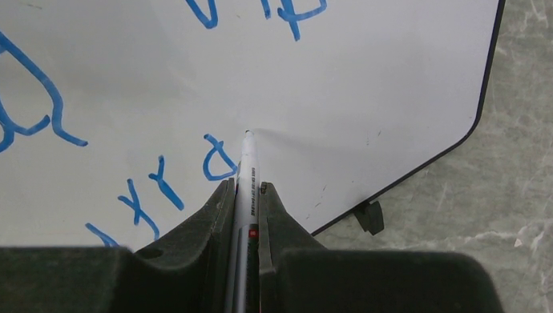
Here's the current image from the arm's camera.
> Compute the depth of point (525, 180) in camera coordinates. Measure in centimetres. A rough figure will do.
35 cm
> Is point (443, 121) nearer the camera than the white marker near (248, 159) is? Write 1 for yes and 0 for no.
0
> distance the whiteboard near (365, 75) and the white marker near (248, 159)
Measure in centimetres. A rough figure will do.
10 cm
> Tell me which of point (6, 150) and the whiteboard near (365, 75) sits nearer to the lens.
point (6, 150)
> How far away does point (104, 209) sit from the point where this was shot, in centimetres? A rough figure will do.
18 cm
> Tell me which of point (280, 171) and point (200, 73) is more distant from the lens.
point (280, 171)
